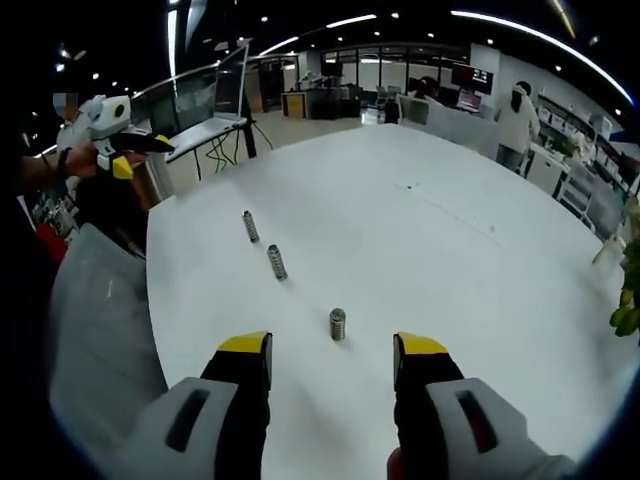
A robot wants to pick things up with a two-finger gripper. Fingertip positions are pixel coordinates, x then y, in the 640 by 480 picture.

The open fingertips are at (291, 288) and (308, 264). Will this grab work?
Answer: No

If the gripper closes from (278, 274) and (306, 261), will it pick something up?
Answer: No

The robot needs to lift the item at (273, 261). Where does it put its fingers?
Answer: [[256, 264], [299, 264]]

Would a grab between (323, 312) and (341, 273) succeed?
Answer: No

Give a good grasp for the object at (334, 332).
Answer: [[315, 327], [360, 326]]

